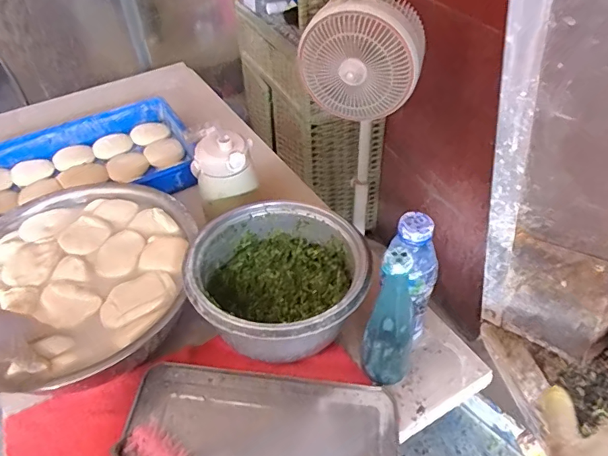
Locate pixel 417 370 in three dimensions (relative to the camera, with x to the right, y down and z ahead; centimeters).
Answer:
(15.8, 19.9, 66.2)

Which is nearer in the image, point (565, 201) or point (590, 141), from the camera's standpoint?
point (590, 141)

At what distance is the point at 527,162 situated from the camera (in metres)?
0.403

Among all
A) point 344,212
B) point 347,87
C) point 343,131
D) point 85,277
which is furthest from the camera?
point 344,212

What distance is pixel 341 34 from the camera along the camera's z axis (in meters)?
0.932

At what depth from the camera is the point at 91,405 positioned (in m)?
0.644

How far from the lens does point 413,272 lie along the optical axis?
58.6 cm

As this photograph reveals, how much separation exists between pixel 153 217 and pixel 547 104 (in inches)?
24.00

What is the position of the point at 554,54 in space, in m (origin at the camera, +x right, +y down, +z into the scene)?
(0.172, -0.119, 0.329)

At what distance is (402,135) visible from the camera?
151.8cm

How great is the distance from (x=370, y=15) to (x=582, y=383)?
2.346 feet

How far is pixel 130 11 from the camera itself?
158.7cm

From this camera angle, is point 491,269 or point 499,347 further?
point 499,347

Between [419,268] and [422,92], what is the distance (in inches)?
36.50

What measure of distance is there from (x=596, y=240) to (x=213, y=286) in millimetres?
528

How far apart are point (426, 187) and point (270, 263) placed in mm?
869

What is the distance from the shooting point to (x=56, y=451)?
23.69 inches

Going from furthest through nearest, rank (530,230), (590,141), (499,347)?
(499,347) > (530,230) > (590,141)

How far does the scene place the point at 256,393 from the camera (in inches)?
25.27

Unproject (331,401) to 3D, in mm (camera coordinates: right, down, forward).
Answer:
(36, 230, 627)

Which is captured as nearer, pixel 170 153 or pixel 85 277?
pixel 85 277

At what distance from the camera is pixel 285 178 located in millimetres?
1066

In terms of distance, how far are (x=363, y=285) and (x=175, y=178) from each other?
50.4 centimetres
